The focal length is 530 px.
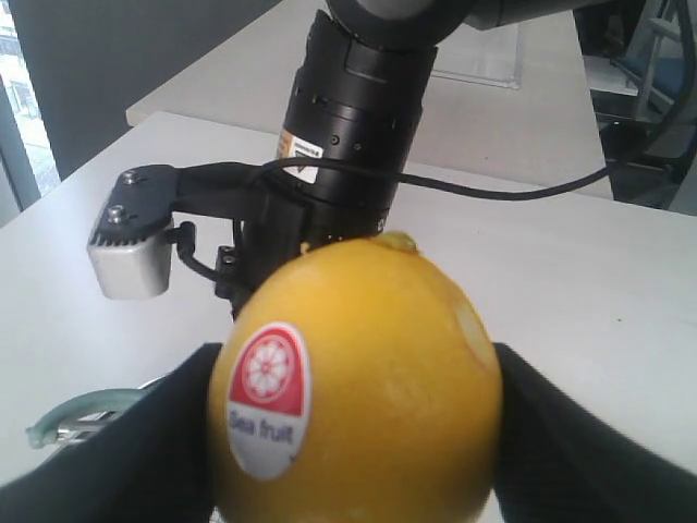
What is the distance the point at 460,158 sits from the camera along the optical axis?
2.006 feet

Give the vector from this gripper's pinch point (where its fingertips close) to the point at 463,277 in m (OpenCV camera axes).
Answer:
(0.097, 0.002, 0.334)

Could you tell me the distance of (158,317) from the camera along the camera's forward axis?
39.4 centimetres

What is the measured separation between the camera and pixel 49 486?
0.218 feet

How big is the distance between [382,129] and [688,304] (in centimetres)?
33.3

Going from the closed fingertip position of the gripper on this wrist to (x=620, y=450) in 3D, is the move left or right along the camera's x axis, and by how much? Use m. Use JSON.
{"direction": "right", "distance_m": 0.036}

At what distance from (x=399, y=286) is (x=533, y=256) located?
1.369ft

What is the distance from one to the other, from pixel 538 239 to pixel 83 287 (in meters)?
0.39

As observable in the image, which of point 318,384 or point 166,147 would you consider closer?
point 318,384

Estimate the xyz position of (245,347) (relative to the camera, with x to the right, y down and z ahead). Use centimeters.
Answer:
(-1.7, 1.8, 8.8)

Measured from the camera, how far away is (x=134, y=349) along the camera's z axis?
0.37m

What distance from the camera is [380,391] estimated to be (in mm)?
78

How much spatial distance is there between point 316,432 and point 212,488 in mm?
34

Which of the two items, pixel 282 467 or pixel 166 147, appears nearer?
pixel 282 467

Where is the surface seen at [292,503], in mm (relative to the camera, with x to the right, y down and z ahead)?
(-8, 38, 78)

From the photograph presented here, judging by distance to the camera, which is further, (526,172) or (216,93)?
(216,93)

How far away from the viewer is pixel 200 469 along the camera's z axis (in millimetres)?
95

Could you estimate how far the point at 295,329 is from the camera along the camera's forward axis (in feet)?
0.28

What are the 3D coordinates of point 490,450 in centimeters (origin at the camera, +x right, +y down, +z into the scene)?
(2.4, 3.5, 8.9)

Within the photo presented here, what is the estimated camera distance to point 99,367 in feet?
1.17

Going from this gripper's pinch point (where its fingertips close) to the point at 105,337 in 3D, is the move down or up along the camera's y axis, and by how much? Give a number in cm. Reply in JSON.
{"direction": "down", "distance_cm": 3.8}

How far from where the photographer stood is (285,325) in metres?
0.09

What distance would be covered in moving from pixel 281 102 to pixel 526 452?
653 millimetres

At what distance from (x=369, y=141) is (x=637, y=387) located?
0.864 feet

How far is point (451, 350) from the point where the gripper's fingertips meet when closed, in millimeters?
41

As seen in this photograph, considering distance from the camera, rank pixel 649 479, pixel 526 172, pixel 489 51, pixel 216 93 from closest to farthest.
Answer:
pixel 649 479
pixel 526 172
pixel 216 93
pixel 489 51

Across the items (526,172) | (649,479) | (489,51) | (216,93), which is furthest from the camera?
(489,51)
